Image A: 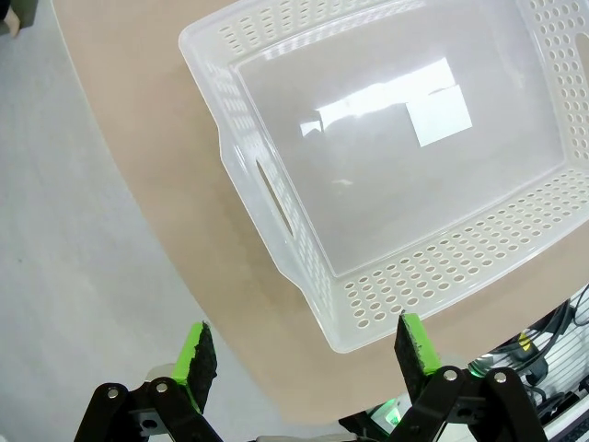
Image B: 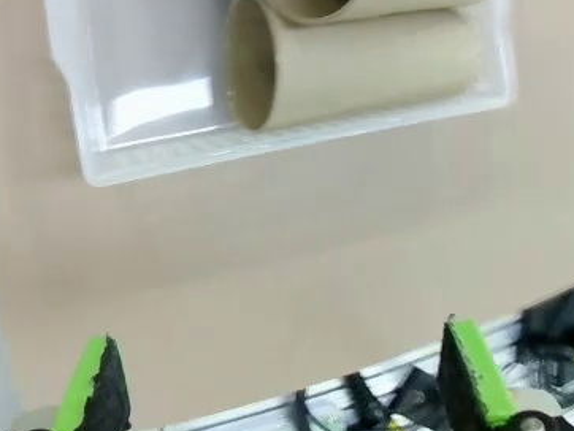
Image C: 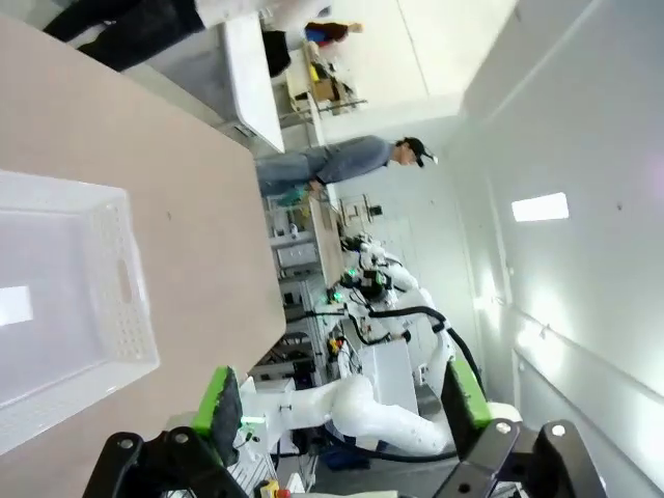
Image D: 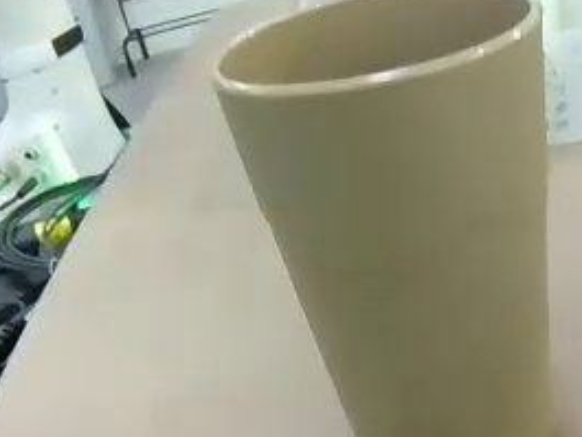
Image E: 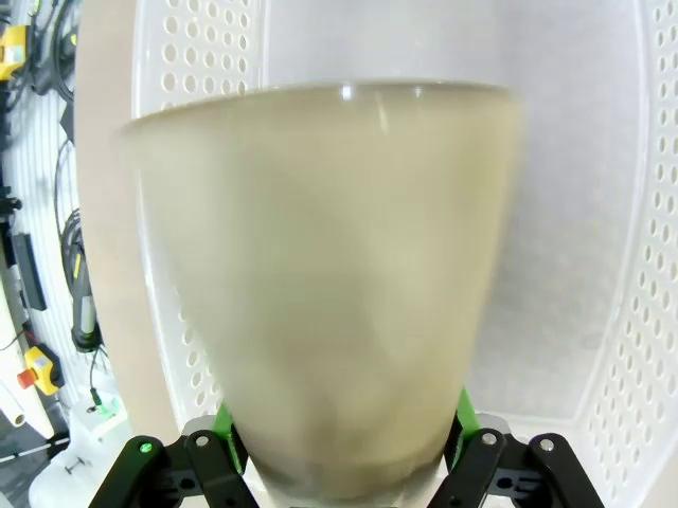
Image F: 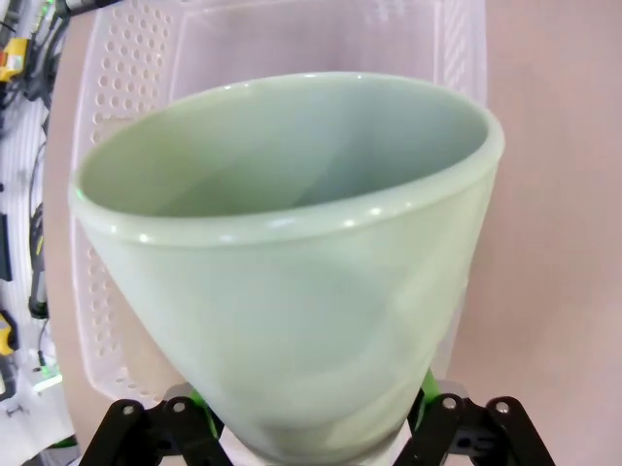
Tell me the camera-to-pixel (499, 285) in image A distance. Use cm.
28.0 cm
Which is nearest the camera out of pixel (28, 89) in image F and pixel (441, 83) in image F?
Pixel (441, 83) in image F
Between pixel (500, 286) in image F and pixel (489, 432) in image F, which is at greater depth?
Pixel (500, 286) in image F
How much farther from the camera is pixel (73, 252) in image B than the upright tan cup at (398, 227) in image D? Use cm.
18.0 cm
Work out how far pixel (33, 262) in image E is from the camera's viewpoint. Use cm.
54.9 cm
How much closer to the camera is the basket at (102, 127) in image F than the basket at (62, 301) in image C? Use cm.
15.4 cm
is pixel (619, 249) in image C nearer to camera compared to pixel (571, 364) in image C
Yes
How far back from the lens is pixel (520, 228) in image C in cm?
355.1 cm
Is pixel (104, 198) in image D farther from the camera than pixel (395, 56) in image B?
Yes
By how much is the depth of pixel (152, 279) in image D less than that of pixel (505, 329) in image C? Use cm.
376.2 cm
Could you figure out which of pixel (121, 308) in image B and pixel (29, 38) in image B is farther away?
Pixel (121, 308) in image B
